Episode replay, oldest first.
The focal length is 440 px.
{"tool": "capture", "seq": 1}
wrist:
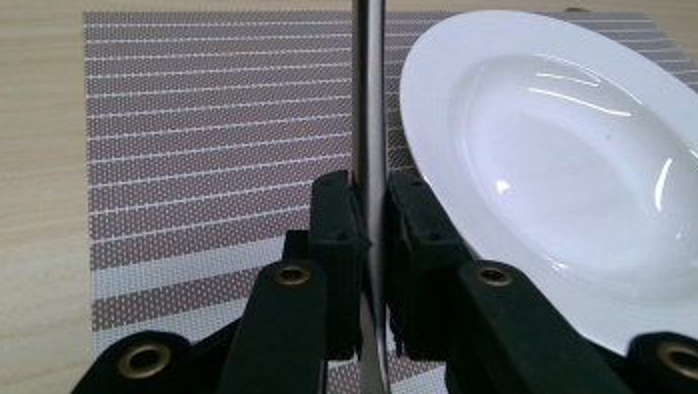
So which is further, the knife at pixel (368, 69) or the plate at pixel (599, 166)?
plate
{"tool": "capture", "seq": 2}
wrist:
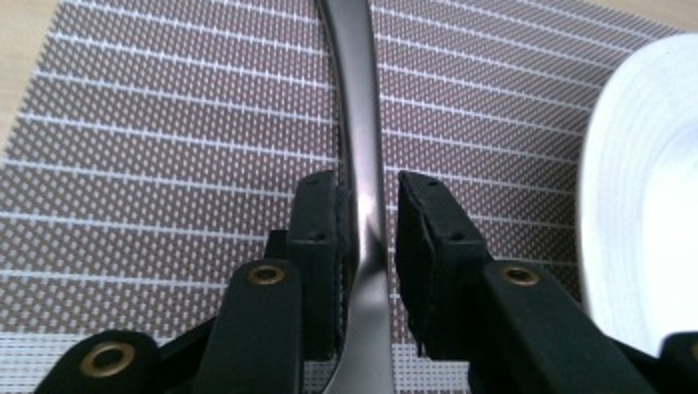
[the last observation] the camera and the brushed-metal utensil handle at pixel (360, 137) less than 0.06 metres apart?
no
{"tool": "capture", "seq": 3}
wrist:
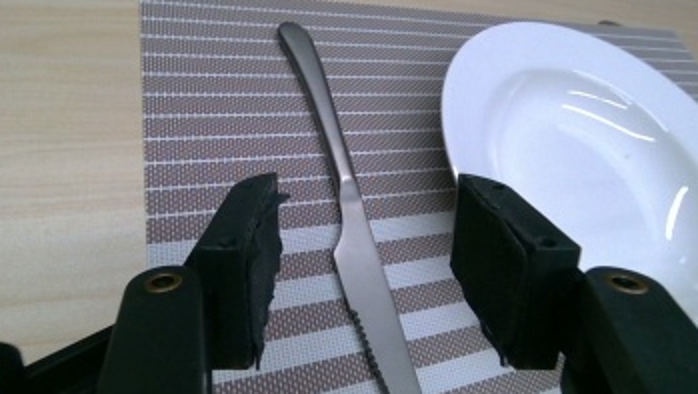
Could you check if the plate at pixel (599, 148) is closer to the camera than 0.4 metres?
yes
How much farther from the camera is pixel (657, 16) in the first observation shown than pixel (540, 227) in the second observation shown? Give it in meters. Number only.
0.26
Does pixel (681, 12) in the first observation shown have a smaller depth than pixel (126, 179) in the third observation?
no
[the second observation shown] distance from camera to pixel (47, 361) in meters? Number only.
0.09
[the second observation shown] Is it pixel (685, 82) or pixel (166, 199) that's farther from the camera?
pixel (685, 82)
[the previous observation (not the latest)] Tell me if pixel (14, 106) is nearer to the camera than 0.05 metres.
no
